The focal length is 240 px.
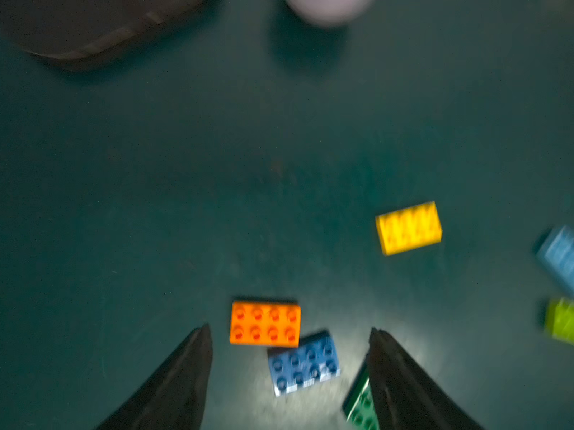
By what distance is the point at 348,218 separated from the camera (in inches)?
10.19

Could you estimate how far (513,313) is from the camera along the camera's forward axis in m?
0.27

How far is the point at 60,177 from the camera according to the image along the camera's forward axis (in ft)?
0.78

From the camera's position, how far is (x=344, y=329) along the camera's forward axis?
24.6 cm

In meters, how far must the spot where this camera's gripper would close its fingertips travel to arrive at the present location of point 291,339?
0.15

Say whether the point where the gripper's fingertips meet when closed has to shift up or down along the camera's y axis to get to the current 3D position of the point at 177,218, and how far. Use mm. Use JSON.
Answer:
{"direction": "up", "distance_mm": 46}

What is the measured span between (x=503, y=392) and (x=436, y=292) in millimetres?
121

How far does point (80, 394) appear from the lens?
22.0cm

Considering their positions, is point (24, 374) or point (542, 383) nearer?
point (24, 374)

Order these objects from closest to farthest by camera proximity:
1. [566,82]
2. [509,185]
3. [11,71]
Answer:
[11,71] < [509,185] < [566,82]

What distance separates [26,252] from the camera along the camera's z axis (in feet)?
0.75

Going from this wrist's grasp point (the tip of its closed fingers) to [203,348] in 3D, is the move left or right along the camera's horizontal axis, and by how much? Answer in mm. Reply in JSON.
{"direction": "left", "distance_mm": 32}

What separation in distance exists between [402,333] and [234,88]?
304 millimetres

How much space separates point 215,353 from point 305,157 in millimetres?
207

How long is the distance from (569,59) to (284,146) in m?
0.41

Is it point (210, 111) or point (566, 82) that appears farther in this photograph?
point (566, 82)

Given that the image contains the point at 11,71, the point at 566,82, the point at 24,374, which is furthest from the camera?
the point at 566,82

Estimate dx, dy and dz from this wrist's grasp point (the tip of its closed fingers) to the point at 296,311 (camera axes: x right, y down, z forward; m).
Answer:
(0.008, 0.038, 0.138)

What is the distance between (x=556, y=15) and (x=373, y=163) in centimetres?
35.3

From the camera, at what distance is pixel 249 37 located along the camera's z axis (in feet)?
0.90

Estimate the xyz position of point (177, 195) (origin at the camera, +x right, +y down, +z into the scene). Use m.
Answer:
(-0.110, -0.018, 0.245)

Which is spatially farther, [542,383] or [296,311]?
[542,383]

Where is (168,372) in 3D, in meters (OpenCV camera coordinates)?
(-0.035, 0.044, 0.073)

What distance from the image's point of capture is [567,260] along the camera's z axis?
10.94 inches

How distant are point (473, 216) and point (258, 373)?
0.28 metres

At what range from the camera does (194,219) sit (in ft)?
0.80

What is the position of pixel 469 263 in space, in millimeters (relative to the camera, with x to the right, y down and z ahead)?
(205, 51, 266)
